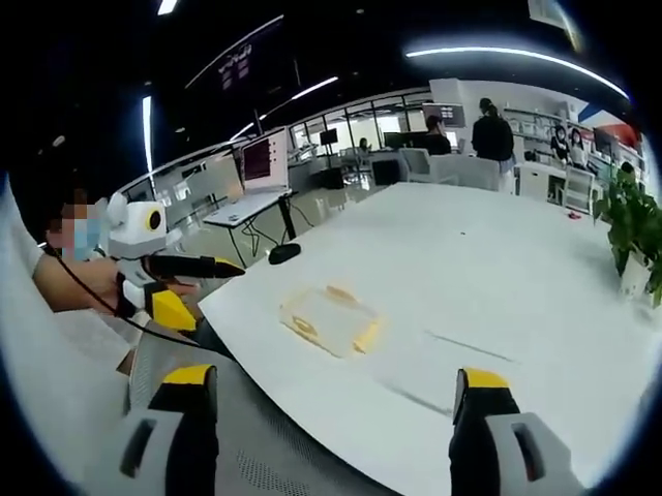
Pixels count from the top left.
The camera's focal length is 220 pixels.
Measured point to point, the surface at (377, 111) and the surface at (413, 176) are 12.6 feet apart.
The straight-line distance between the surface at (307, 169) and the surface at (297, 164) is 1.0 feet.
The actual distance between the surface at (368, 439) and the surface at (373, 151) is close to 17.3 feet.
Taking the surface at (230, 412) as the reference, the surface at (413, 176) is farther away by 6.7 feet.
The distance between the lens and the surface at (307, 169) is 16.0 feet.
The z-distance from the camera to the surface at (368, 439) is 0.6 feet.
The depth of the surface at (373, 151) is 14.9 feet.
